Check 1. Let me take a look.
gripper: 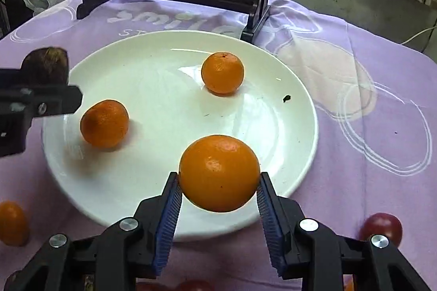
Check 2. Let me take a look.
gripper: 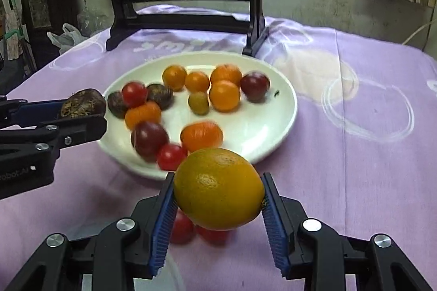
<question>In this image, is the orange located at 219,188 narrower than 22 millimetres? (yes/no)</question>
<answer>No.</answer>
